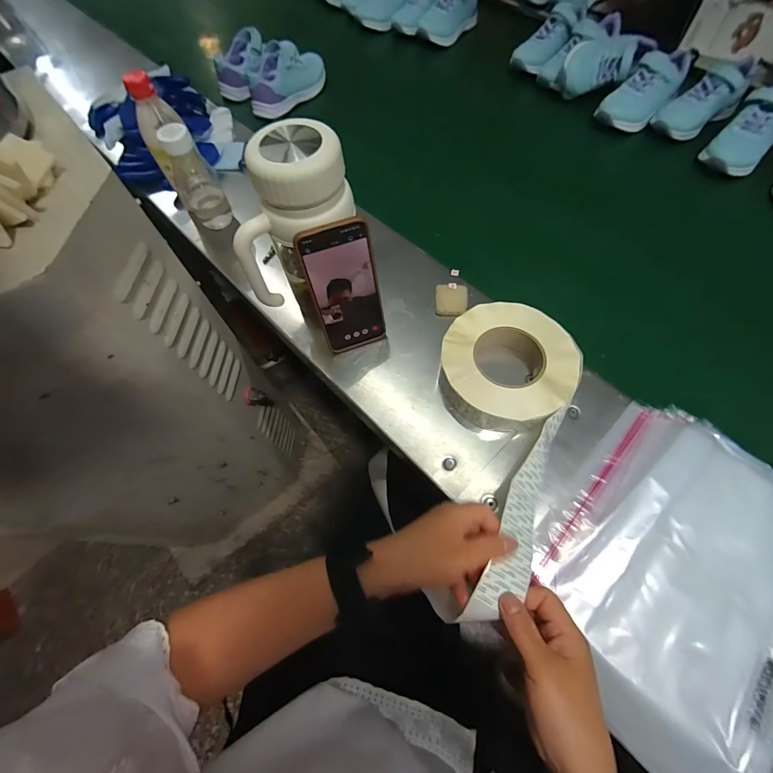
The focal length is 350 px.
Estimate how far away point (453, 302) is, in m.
0.484
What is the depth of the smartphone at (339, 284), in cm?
40.7
